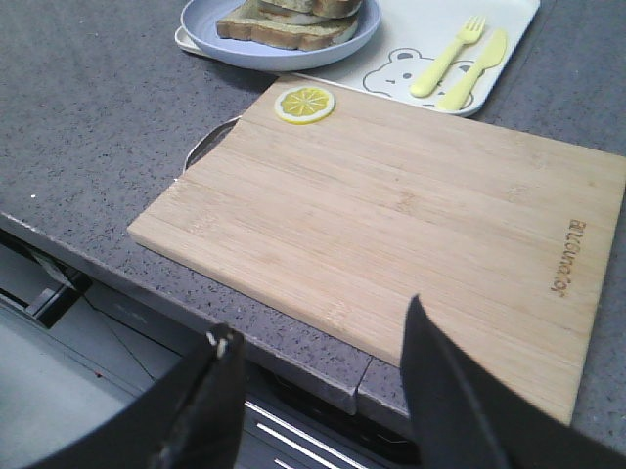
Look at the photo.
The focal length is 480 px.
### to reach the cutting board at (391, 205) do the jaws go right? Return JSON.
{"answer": true}

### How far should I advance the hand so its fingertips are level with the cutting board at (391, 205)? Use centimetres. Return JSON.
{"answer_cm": 25.9}

